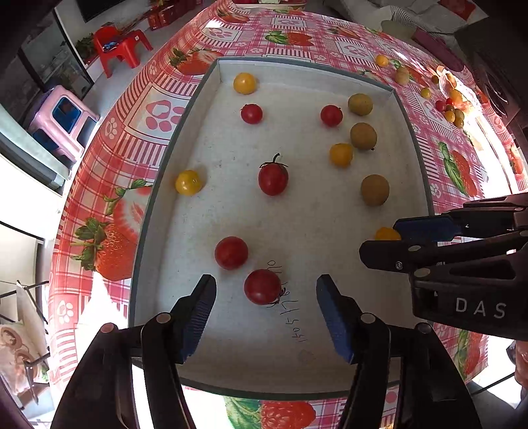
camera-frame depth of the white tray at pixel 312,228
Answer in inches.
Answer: About 5.8 inches.
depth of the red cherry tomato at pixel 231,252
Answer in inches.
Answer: About 4.8 inches.
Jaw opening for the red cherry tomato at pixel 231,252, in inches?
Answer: About 0.8 inches.
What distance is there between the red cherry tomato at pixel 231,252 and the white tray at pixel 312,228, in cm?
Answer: About 6.3 centimeters.
